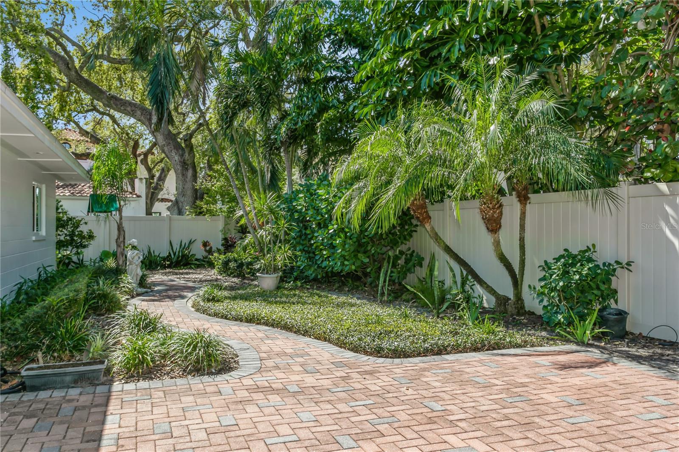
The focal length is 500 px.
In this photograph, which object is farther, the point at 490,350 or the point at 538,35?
the point at 538,35

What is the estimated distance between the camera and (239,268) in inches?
530

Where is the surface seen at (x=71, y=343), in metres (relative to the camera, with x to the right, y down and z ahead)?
(-2.87, 1.26, 5.33)

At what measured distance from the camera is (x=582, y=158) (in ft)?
19.4

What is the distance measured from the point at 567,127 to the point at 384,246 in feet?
15.3

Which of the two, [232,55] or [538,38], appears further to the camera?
[232,55]

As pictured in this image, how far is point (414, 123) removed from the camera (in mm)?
6898

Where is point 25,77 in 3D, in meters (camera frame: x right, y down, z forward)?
(-9.96, -4.72, 15.74)

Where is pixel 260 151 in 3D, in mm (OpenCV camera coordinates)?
(-2244, -2124, 14078)

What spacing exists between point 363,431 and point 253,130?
40.6 ft

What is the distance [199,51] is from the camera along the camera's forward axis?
12594 mm

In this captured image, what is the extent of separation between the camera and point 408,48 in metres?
8.38

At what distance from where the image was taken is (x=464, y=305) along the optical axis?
7344mm

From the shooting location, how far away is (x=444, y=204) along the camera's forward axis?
31.5 ft

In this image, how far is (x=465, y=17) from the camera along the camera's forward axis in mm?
7383

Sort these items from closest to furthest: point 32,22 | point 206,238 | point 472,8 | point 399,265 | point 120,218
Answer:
point 472,8 < point 399,265 < point 120,218 < point 32,22 < point 206,238

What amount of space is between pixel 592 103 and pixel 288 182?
8499 mm

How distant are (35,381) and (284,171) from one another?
12.8 metres

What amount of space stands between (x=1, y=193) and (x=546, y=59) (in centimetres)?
835

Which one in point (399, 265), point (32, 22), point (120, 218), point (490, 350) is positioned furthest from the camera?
point (32, 22)

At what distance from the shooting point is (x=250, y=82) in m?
12.0

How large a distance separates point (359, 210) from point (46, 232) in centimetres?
791

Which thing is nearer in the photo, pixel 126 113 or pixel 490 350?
pixel 490 350
